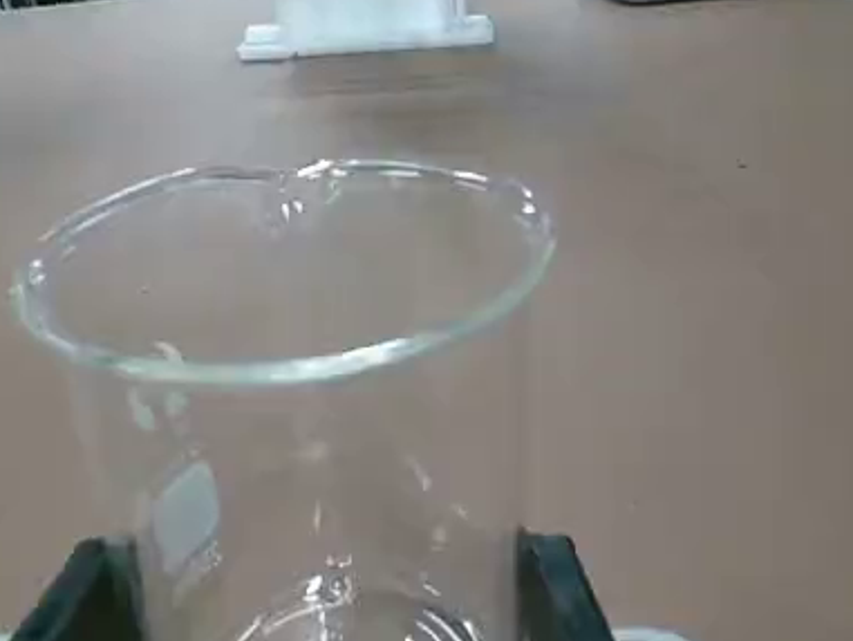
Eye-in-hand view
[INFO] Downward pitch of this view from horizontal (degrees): 29
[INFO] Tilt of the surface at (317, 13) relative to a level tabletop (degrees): 75
